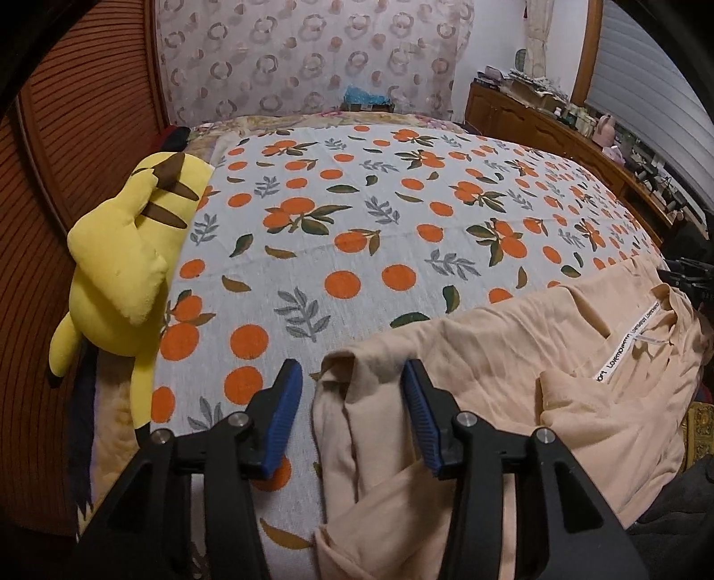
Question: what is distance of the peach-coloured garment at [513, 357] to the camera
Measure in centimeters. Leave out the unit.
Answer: 12.2

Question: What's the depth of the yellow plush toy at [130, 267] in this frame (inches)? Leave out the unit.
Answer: 10.0

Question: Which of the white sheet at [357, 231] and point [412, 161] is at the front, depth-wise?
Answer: white sheet at [357, 231]

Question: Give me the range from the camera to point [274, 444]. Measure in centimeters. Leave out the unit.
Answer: 7.3

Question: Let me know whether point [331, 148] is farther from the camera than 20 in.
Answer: no

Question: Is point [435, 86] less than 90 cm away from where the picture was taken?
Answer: no

